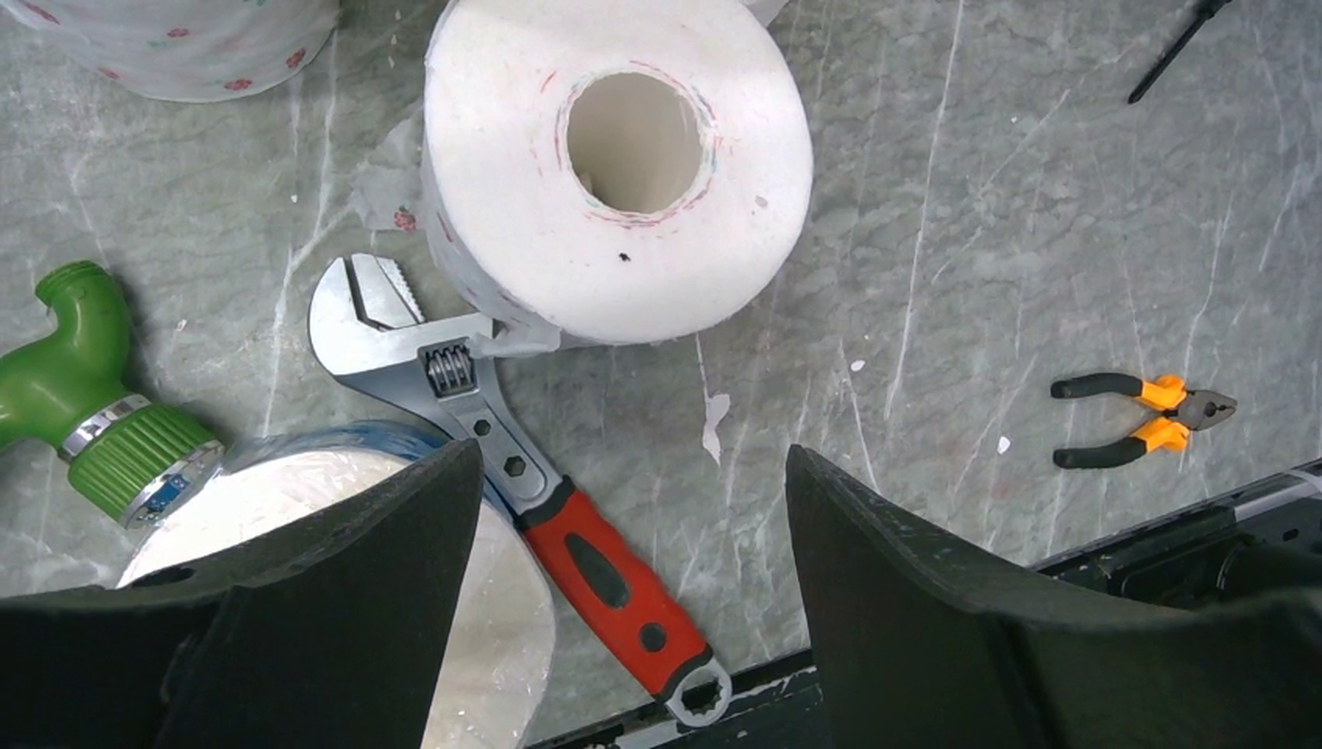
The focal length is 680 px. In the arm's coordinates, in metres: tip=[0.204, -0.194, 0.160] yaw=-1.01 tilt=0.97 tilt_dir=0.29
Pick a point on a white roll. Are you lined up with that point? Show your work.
White roll: pixel (618, 156)
Going straight down, the gripper lands at: (523, 428)
Gap right in the picture: about 0.008 m
Gap up in the picture: about 0.080 m
Picture right, in the arm's axes = (cos(yaw), sin(yaw)) = (cos(-1.01), sin(-1.01)) = (0.532, -0.847)
Picture up, in the arm's axes = (-sin(yaw), cos(yaw)) = (0.847, 0.532)
Move = gap right * picture right + gap up * picture up = 0.008 * (0.532, -0.847) + 0.080 * (0.847, 0.532) = (0.072, 0.036) m
Target = tip + move = (0.204, -0.194) + (0.072, 0.036) = (0.276, -0.158) m
Length of the move = sqrt(0.072^2 + 0.036^2) = 0.080 m
Lined up (within 0.02 m)? 0.080 >= 0.02, so no
